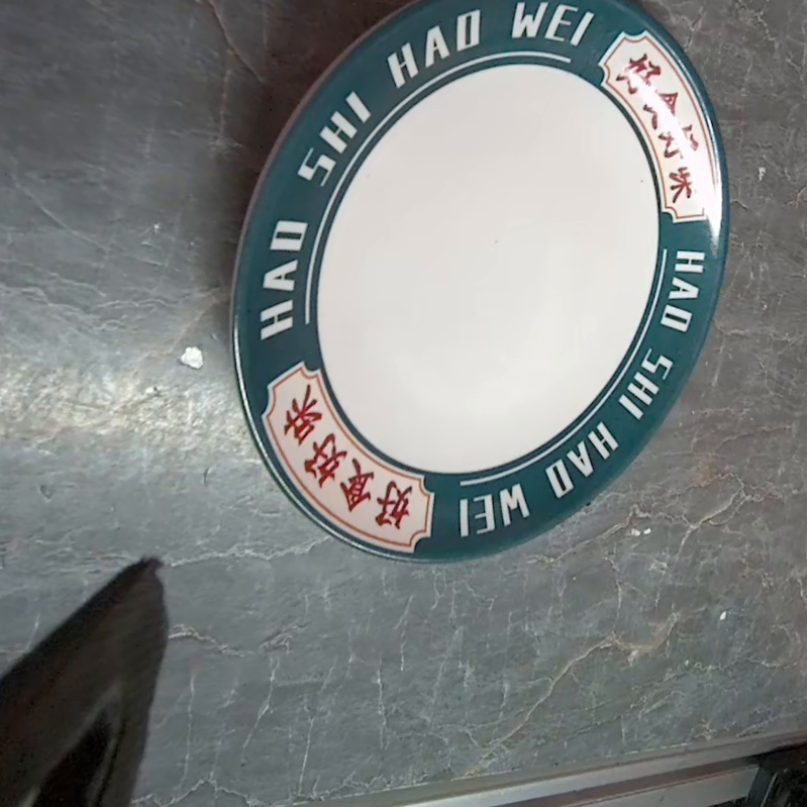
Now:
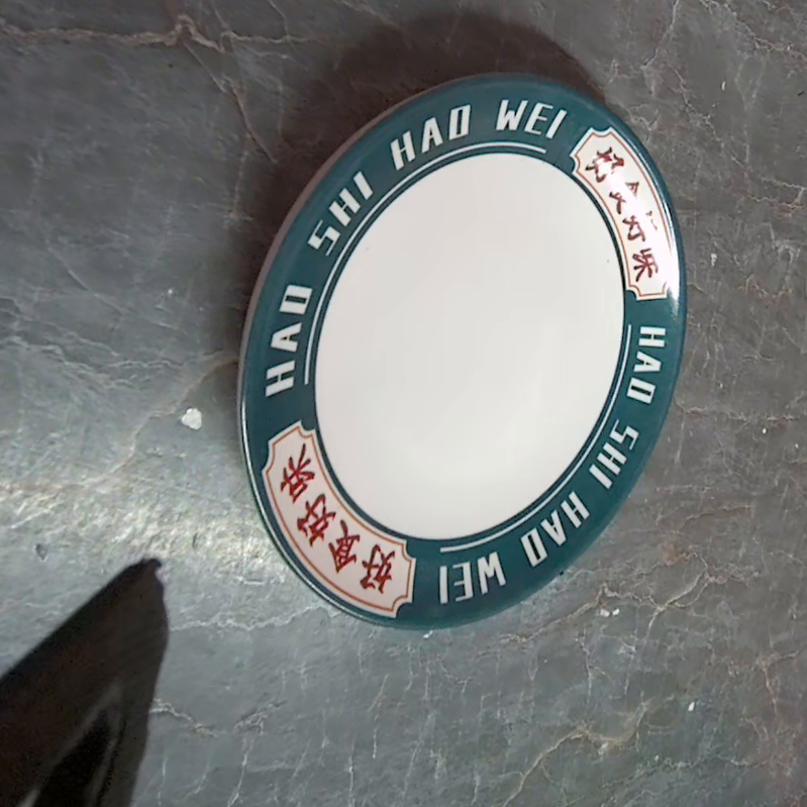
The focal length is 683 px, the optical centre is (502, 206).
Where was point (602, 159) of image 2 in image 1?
[635, 67]
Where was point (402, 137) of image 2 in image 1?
[401, 50]
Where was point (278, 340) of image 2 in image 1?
[271, 280]
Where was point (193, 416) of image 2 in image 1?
[193, 355]
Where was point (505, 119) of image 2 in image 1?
[522, 25]
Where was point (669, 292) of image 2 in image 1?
[709, 213]
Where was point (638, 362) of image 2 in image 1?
[674, 288]
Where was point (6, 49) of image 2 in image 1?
out of view
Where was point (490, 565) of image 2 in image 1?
[513, 497]
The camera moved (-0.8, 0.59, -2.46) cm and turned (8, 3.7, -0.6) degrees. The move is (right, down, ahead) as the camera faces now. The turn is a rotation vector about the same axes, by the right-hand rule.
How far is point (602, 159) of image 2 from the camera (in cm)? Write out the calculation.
Same point in image 1: (635, 67)
Lens distortion: small
Corrected for the turn = (635, 67) rotated by (-8, -3.7, 0.6) degrees = (589, 166)
Parallax in x = 589 - 602 = -13 px
Pixels from centre = 589 - 502 = 87 px
Depth = (focal length * move right - pixels from centre * move ahead) / parallax = (683 * (-0.8) - 87 * (-2.46)) / (-13) = (-546.4 - (-214.02)) / (-13) = -332.38 / (-13) = 25.6 cm
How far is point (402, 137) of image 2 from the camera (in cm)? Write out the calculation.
Same point in image 1: (401, 50)
Lens distortion: small, but non-square pixels can throw off triangulation
Depth ≈ 20.9 cm
